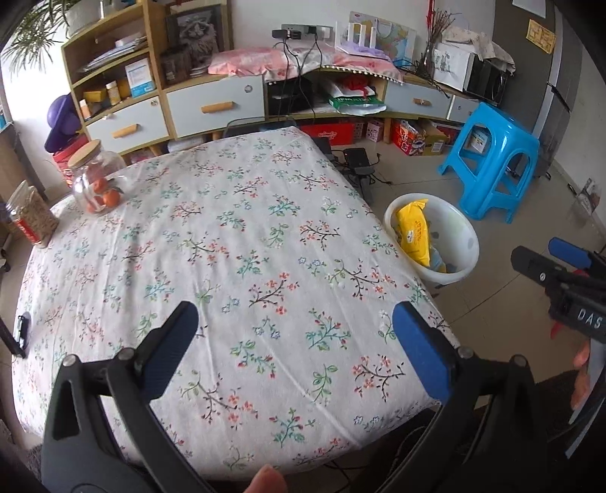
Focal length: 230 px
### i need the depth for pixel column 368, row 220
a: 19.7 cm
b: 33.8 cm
b

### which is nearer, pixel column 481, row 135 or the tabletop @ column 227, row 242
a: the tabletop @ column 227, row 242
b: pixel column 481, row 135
a

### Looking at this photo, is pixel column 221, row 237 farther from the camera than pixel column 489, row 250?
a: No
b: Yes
a

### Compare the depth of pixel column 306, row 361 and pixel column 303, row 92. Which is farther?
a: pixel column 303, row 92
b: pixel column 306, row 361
a

